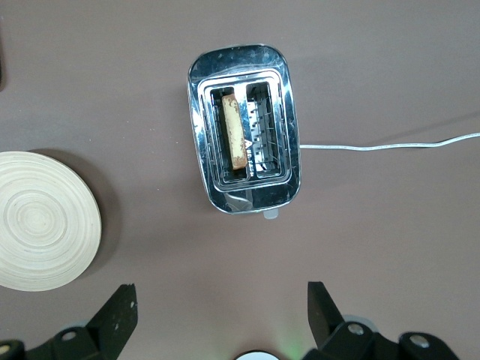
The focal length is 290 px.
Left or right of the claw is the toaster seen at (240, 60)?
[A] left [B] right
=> B
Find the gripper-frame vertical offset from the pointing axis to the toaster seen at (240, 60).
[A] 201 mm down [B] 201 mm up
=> B
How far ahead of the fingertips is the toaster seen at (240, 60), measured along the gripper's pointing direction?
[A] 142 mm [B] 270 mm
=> B
